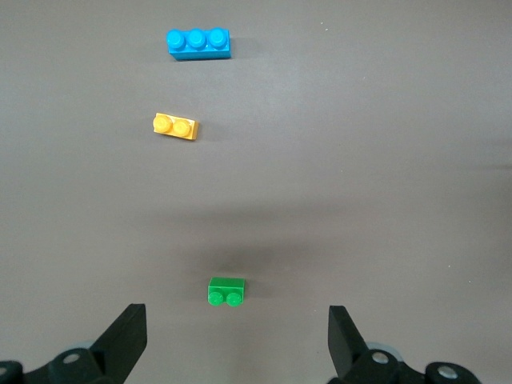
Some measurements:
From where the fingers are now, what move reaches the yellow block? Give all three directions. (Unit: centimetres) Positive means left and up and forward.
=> [+13.3, +14.4, +32.8]
